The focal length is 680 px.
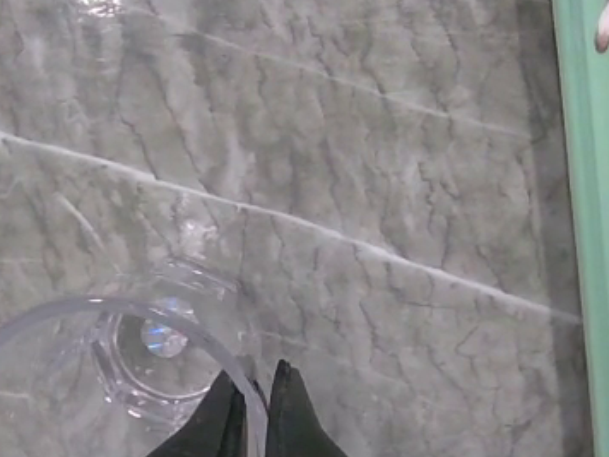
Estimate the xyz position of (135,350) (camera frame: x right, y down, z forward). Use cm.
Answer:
(-5.0, 3.6, 19.8)

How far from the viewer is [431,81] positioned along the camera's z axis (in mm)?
182

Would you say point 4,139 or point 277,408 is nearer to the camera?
point 277,408

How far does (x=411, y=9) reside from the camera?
0.586 ft

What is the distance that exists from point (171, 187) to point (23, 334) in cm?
6.5

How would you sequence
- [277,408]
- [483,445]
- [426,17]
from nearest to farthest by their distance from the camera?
[277,408]
[426,17]
[483,445]

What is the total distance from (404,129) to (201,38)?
0.06 metres

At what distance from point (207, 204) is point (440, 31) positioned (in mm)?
76

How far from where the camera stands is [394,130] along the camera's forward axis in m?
0.18

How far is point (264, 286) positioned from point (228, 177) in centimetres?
3.2

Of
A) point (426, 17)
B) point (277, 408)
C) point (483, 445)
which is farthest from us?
point (483, 445)

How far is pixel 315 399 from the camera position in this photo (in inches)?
7.80

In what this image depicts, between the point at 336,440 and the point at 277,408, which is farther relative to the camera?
the point at 336,440

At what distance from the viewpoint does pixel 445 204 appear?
0.614 feet

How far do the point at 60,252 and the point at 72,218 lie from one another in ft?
0.04

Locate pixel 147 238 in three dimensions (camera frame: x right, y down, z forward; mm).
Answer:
(-44, 3, 190)

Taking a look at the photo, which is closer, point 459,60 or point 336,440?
point 459,60

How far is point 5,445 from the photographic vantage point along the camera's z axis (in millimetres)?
203

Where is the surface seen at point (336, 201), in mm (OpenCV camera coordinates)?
(9, -7, 187)

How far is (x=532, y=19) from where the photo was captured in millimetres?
178

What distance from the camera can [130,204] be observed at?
0.618ft

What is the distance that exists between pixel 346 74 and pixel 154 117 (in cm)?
5.2

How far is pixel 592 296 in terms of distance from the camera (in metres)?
0.18
